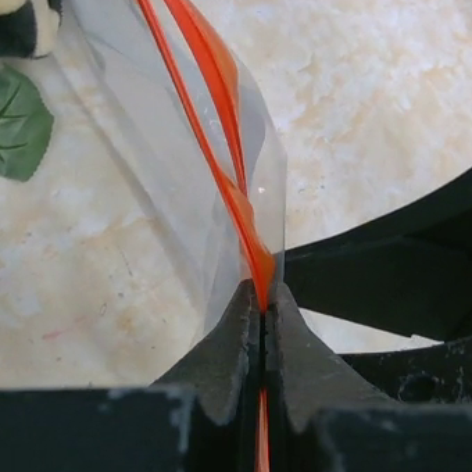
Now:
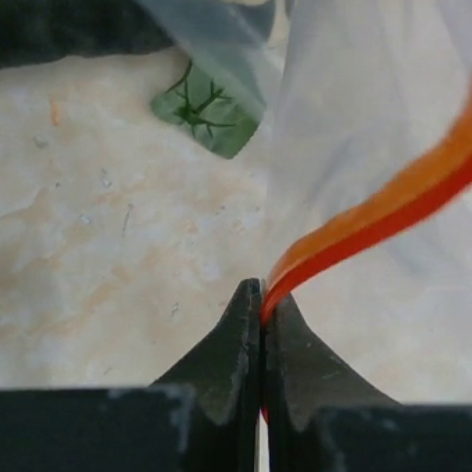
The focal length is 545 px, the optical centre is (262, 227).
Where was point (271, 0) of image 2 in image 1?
[27, 5]
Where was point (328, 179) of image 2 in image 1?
[144, 184]
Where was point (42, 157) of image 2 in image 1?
out of view
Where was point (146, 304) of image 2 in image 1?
out of view
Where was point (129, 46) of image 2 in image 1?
out of view
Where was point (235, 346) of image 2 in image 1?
on the gripper
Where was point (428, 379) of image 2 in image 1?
hidden
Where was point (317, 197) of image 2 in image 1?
[135, 204]
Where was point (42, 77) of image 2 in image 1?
out of view
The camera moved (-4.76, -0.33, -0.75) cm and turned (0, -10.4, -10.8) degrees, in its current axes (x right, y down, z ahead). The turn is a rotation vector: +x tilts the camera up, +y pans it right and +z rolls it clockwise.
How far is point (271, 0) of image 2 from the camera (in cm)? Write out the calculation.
In image 1: (27, 5)
Lens distortion: small
Corrected for the turn = (27, 5) rotated by (0, 10.4, 10.8) degrees = (179, -13)
Disparity in x = 179 - 271 = -92 px
Pixels from centre = 179 - 262 = -83 px
Depth = (focal length × move right - pixels from centre × move ahead) / disparity = (545 × (-4.76) - (-83) × (-0.75)) / (-92) = (-2594.2 - 62.25) / (-92) = -2656.45 / (-92) = 28.9 cm
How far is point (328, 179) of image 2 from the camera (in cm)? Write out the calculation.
In image 1: (144, 184)
Lens distortion: small
Corrected for the turn = (144, 184) rotated by (0, 10.4, 10.8) degrees = (254, 173)
Disparity in x = 254 - 328 = -74 px
Pixels from centre = 254 - 262 = -8 px
Depth = (focal length × move right - pixels from centre × move ahead) / disparity = (545 × (-4.76) - (-8) × (-0.75)) / (-74) = (-2594.2 - 6) / (-74) = -2600.2 / (-74) = 35.1 cm
